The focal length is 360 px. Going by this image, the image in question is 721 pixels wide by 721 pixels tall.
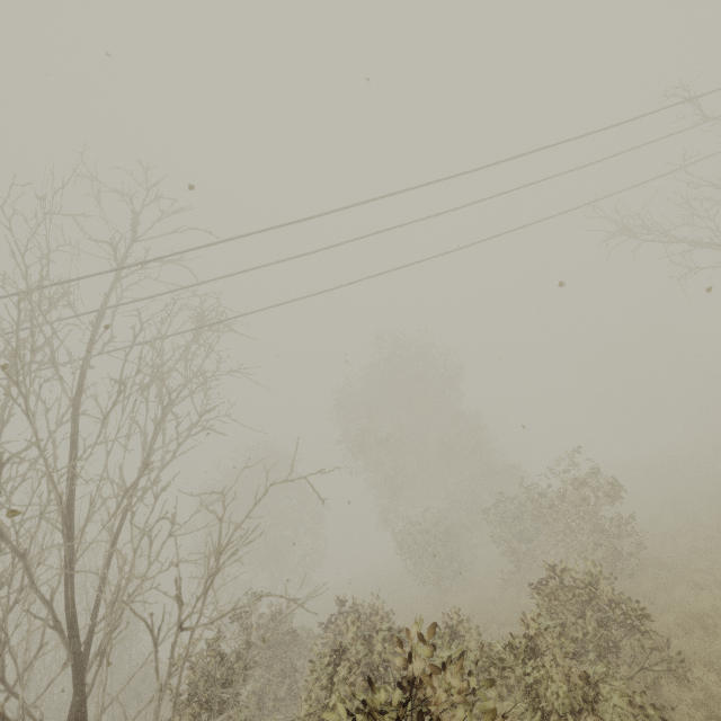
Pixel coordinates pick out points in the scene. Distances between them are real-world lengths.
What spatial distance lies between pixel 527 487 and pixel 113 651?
19.8m

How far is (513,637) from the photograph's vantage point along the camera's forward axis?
17.8ft

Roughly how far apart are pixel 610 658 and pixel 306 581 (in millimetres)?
33227

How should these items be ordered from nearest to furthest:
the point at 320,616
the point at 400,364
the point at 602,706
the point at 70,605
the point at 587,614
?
1. the point at 602,706
2. the point at 70,605
3. the point at 587,614
4. the point at 320,616
5. the point at 400,364

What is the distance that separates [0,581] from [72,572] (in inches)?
36.5

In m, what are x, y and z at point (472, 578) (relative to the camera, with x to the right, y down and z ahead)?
(5.75, 11.19, 18.50)

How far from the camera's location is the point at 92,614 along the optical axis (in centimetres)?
609

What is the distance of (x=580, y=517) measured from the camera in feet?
42.4

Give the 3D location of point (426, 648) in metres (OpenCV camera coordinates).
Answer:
(0.60, 2.62, 3.28)

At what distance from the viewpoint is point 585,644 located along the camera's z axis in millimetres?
6473

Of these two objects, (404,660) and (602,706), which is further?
(602,706)

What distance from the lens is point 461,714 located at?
3.22 m

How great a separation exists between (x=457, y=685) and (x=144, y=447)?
7260 millimetres

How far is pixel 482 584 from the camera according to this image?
1725cm

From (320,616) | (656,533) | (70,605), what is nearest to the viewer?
(70,605)

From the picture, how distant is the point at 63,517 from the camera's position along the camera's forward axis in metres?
5.62

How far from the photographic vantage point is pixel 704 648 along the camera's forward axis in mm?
7059

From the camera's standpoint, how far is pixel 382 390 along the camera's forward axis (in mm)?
30422

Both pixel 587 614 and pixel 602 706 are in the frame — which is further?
pixel 587 614

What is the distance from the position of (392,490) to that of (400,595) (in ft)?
20.5

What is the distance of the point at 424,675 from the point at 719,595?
10182mm

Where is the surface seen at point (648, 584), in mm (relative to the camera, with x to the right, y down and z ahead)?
(8284, 6436, 10375)

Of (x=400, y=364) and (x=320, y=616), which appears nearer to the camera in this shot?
(x=320, y=616)
